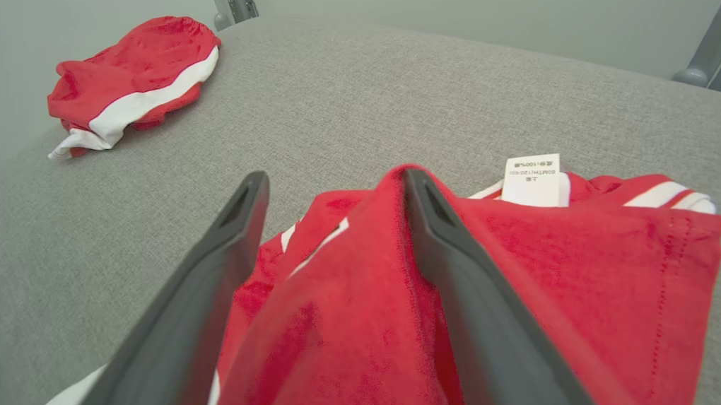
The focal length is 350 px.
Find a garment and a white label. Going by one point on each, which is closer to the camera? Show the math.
Garment: at (139, 80), depth: about 34.9 cm
White label: at (531, 170), depth: about 18.3 cm
Comparison: 18.3 < 34.9
Closer: white label
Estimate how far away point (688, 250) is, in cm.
13.5
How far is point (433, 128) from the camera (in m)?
0.26
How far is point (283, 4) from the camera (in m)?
0.92
